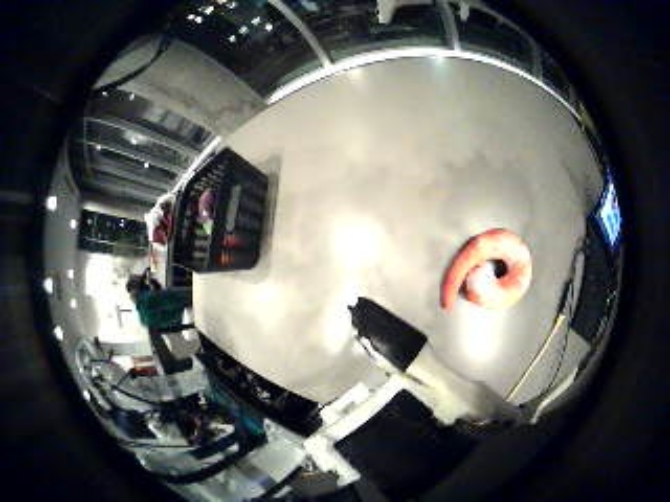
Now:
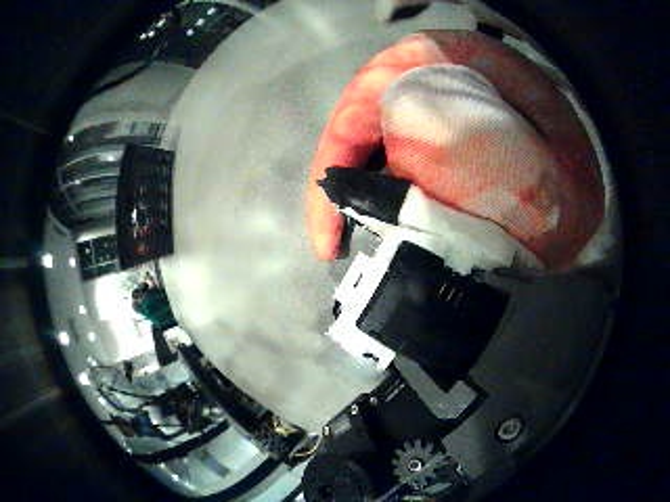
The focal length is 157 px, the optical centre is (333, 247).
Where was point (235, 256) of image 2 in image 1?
[388, 284]
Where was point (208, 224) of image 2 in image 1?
[357, 261]
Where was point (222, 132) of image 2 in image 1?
[378, 206]
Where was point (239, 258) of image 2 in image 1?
[392, 285]
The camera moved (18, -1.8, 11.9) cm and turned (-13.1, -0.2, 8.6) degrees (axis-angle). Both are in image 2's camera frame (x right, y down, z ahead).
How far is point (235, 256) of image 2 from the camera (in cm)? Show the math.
Match in image 1: (388, 284)
Lens distortion: too large to triangulate
Estimated depth ≈ 12.7 cm
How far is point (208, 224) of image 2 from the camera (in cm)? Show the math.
Match in image 1: (357, 261)
Lens distortion: too large to triangulate
Estimated depth ≈ 14.6 cm
